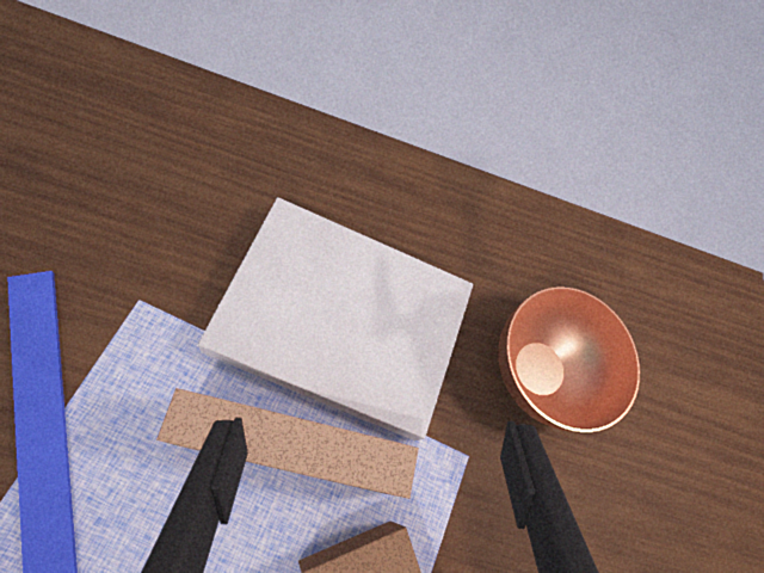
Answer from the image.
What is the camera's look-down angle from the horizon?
about 66 deg

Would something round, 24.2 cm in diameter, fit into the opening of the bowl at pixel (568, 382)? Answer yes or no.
no

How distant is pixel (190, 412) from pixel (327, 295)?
about 16.4 cm

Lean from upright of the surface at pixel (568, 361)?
about 57 deg

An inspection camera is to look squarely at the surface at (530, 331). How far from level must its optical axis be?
about 53 deg

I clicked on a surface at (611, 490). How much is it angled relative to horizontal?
about 0 deg

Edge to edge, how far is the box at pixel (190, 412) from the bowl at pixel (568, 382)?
about 11.4 cm

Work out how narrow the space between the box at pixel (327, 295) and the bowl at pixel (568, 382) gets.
about 4.1 cm

